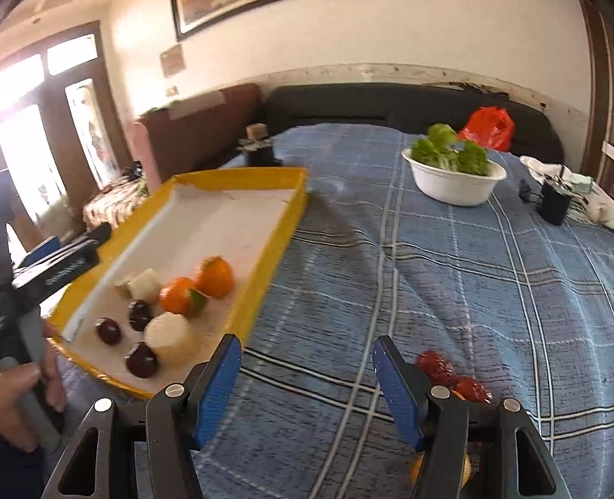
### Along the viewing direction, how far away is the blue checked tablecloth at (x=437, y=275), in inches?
The camera is 8.6 in from the blue checked tablecloth at (x=437, y=275).

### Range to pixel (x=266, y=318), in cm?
About 20.8 cm.

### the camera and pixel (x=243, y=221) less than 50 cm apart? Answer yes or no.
yes

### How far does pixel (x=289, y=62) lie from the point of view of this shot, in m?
It's roughly 1.480 m from the lens.

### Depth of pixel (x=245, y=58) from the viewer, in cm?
Looks like 154.9 cm.

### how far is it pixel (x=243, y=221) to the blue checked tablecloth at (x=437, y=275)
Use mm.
About 237 mm, straight-line.

